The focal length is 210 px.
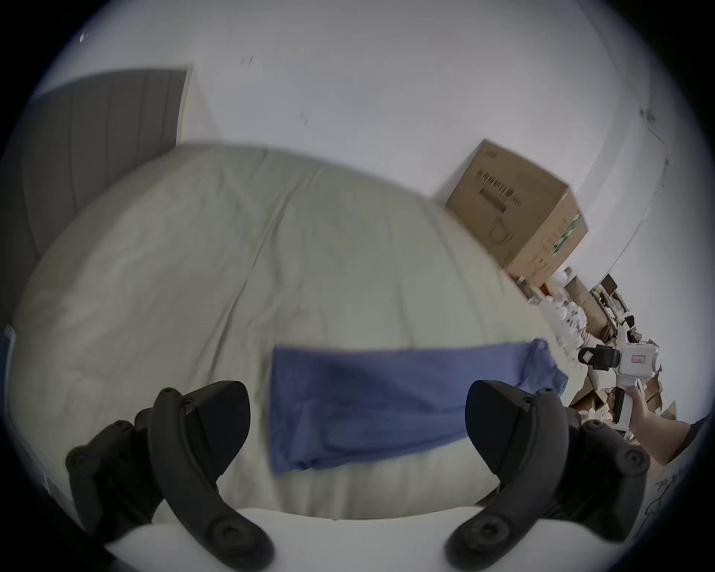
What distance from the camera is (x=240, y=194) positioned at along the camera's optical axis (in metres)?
0.427

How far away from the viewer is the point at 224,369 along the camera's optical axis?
0.613 ft

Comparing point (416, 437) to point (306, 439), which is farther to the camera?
point (416, 437)

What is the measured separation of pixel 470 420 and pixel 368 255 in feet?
1.252

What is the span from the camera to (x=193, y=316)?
0.682 ft

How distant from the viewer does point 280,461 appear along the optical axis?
0.146 meters

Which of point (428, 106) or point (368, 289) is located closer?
point (368, 289)

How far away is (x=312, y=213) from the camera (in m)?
0.476

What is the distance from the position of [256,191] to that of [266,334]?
39.9cm

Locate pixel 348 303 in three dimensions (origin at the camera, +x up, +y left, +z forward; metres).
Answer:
(-0.026, 0.014, 0.321)

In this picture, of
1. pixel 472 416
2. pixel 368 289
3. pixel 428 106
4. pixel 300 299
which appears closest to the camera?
pixel 472 416

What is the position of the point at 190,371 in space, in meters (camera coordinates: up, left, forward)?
(-0.089, 0.178, 0.167)

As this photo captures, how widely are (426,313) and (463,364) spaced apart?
114mm

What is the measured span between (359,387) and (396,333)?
4.43 inches

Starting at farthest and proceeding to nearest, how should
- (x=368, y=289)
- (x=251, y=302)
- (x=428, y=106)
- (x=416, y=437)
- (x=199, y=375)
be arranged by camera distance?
(x=428, y=106) > (x=368, y=289) > (x=251, y=302) > (x=416, y=437) > (x=199, y=375)

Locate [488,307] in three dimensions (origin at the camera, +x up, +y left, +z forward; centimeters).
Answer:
(-5.5, -34.5, 49.3)

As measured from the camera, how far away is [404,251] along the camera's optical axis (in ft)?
1.680

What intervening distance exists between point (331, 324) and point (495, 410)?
23.9cm

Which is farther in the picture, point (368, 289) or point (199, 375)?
point (368, 289)

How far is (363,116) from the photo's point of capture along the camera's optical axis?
2.502ft

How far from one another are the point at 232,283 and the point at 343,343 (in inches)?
6.83

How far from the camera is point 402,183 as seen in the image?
3.458 ft

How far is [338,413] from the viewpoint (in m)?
0.201
